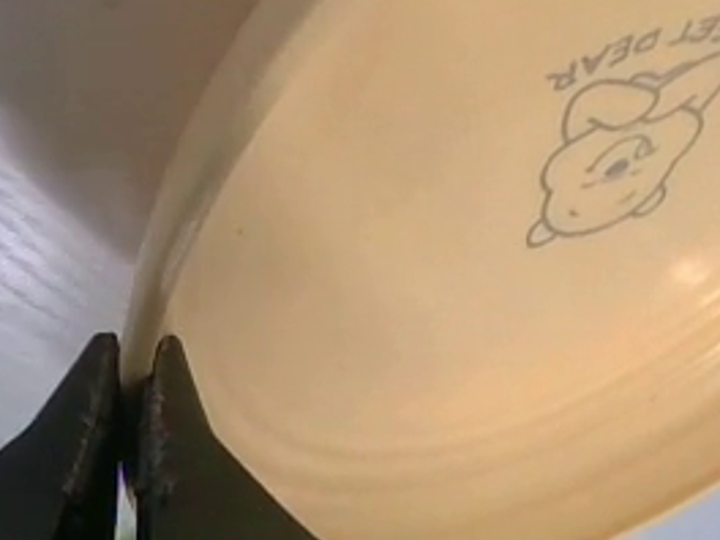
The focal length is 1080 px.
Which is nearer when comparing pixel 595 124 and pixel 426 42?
pixel 426 42

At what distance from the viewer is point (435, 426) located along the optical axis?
218 millimetres

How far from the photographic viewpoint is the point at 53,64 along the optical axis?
15.0 centimetres

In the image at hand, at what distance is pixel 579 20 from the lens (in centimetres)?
16.7

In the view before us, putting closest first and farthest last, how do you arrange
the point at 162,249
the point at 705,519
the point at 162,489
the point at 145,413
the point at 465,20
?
the point at 162,489
the point at 145,413
the point at 162,249
the point at 465,20
the point at 705,519

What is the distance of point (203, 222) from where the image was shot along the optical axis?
0.148m

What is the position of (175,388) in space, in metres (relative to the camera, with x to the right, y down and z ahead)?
(-0.020, 0.013, 0.118)

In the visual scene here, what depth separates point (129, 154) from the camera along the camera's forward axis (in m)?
0.167

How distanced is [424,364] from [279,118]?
0.242ft

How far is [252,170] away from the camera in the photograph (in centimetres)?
14.9

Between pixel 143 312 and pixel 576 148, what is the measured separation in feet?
0.274

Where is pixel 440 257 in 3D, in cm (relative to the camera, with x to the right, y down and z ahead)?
(1.3, -0.2, 18.7)

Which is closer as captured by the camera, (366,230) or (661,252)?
(366,230)

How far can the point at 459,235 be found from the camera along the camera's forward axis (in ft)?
0.609

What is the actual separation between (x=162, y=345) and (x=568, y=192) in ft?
0.282

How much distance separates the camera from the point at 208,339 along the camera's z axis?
0.163 m

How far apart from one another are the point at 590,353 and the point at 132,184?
10.5 cm
